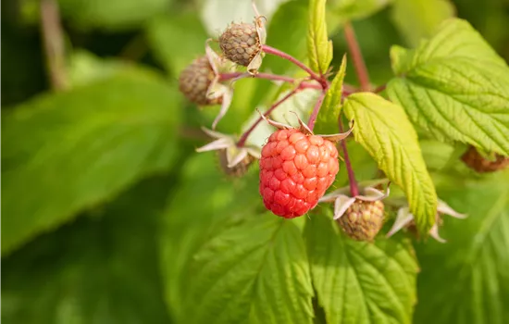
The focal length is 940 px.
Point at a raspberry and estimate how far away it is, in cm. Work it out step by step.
Pixel: (296, 171)
Edges: (277, 214), (312, 135)
Size in the image = sqrt((312 - 277)**2 + (214 - 135)**2) = 86 px
Physical size ~ 2.0 cm
Depth = focal length * physical size / size in the image = 940 * 2.0 / 86 = 21.9 cm
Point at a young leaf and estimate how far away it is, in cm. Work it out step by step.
Pixel: (394, 150)
Edges: (361, 94), (433, 222)
Size in the image = sqrt((433 - 361)**2 + (222 - 94)**2) = 147 px
Physical size ~ 3.6 cm
Depth = focal length * physical size / size in the image = 940 * 3.6 / 147 = 23.0 cm
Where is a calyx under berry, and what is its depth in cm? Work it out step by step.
Pixel: (230, 152)
Edges: (202, 129), (250, 163)
Size in the image = sqrt((250 - 202)**2 + (163 - 129)**2) = 59 px
Physical size ~ 1.6 cm
Depth = focal length * physical size / size in the image = 940 * 1.6 / 59 = 25.5 cm
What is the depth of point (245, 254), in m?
0.256
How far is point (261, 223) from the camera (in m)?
0.260
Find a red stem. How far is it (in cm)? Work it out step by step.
Pixel: (268, 77)
Edges: (219, 74), (321, 86)
Size in the image = sqrt((321 - 219)**2 + (86 - 74)**2) = 103 px
Physical size ~ 2.7 cm
Depth = focal length * physical size / size in the image = 940 * 2.7 / 103 = 24.6 cm
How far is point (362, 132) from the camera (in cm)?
23.0
